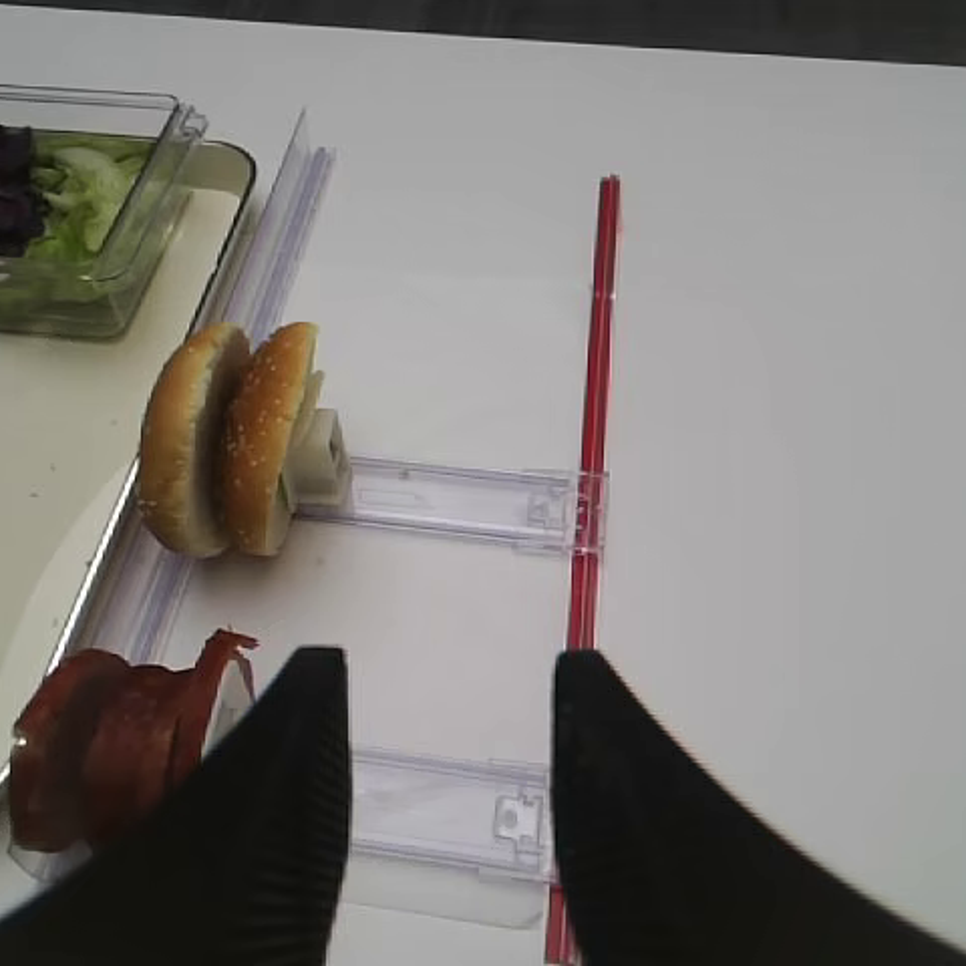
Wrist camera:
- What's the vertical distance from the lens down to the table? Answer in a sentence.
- The lens's height over the table is 33.9 centimeters.
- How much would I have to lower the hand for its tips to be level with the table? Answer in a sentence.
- The tool tip's height over the table is 22.5 centimeters.
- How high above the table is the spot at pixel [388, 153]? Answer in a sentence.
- Relative to the table, the height of the spot at pixel [388, 153] is 0.0 centimeters.
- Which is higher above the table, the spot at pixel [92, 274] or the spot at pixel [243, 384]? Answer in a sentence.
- Of the spot at pixel [92, 274] and the spot at pixel [243, 384], the spot at pixel [243, 384] is higher.
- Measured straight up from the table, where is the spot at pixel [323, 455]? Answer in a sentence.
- The spot at pixel [323, 455] is 3.6 centimeters above the table.
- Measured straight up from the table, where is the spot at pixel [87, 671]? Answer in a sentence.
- Measured up from the table, the spot at pixel [87, 671] is at 5.3 centimeters.
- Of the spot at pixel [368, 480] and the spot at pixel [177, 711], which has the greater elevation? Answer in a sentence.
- Of the spot at pixel [368, 480] and the spot at pixel [177, 711], the spot at pixel [177, 711] is higher.
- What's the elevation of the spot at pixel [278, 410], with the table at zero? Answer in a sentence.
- Relative to the table, the height of the spot at pixel [278, 410] is 7.9 centimeters.
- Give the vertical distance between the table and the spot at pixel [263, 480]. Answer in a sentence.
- The spot at pixel [263, 480] is 6.5 centimeters above the table.
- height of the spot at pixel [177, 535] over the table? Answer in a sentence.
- The spot at pixel [177, 535] is 5.2 centimeters above the table.
